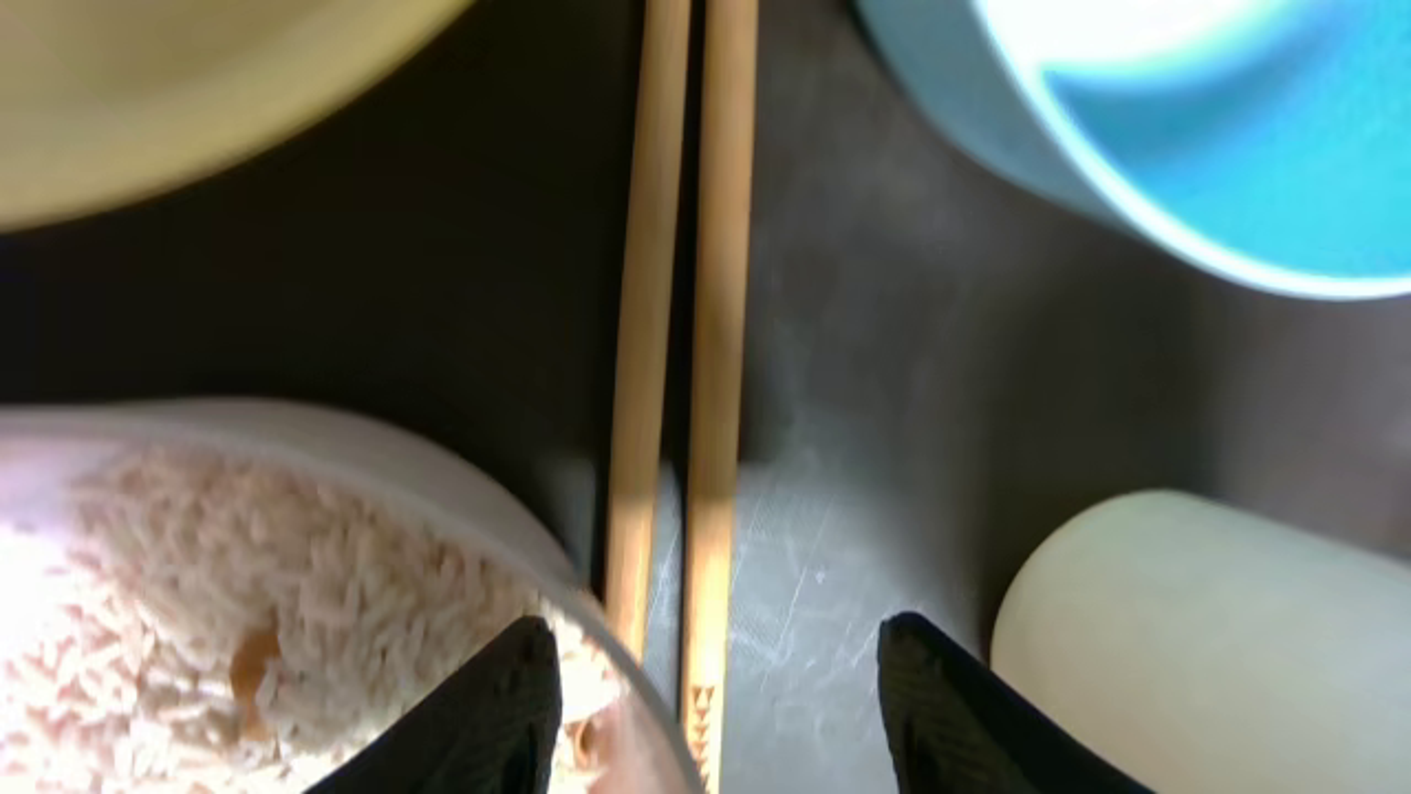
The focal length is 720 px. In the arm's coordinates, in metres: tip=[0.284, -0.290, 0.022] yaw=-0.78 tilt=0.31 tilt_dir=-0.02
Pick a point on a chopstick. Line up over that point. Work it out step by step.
Chopstick: pixel (644, 318)
Spot straight below the gripper: (674, 574)
Gap right in the image: about -0.005 m
Gap up in the image: about 0.042 m
Image right, in the arm's axes = (cos(yaw), sin(yaw)) = (cos(-0.78), sin(-0.78)) = (0.711, -0.703)
Image up, in the arm's axes = (-sin(yaw), cos(yaw)) = (0.703, 0.711)
Move = gap right * image right + gap up * image up = -0.005 * (0.711, -0.703) + 0.042 * (0.703, 0.711) = (0.026, 0.033) m
Goal = tip + move = (0.284, -0.290) + (0.026, 0.033) = (0.310, -0.257) m
Length of the move = sqrt(0.026^2 + 0.033^2) = 0.042 m
Lined up already (within 0.02 m)? 0.042 >= 0.02, so no
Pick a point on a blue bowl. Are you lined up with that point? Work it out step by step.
Blue bowl: pixel (1198, 117)
Spot straight below the gripper: (674, 574)
Gap right in the image: about 0.077 m
Gap up in the image: about 0.071 m
Image right, in the arm's axes = (cos(yaw), sin(yaw)) = (cos(-0.78), sin(-0.78)) = (0.711, -0.703)
Image up, in the arm's axes = (-sin(yaw), cos(yaw)) = (0.703, 0.711)
Move = gap right * image right + gap up * image up = 0.077 * (0.711, -0.703) + 0.071 * (0.703, 0.711) = (0.105, -0.004) m
Goal = tip + move = (0.284, -0.290) + (0.105, -0.004) = (0.389, -0.294) m
Length of the move = sqrt(0.105^2 + (-0.004)^2) = 0.105 m
Lined up (within 0.02 m)? 0.105 >= 0.02, so no
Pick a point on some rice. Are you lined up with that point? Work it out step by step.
Rice: pixel (223, 550)
Spot straight below the gripper: (674, 574)
Gap right in the image: about -0.061 m
Gap up in the image: about 0.014 m
Image right, in the arm's axes = (cos(yaw), sin(yaw)) = (cos(-0.78), sin(-0.78)) = (0.711, -0.703)
Image up, in the arm's axes = (-sin(yaw), cos(yaw)) = (0.703, 0.711)
Move = gap right * image right + gap up * image up = -0.061 * (0.711, -0.703) + 0.014 * (0.703, 0.711) = (-0.034, 0.053) m
Goal = tip + move = (0.284, -0.290) + (-0.034, 0.053) = (0.250, -0.237) m
Length of the move = sqrt((-0.034)^2 + 0.053^2) = 0.063 m
Lined up (within 0.02 m)? 0.063 >= 0.02, so no
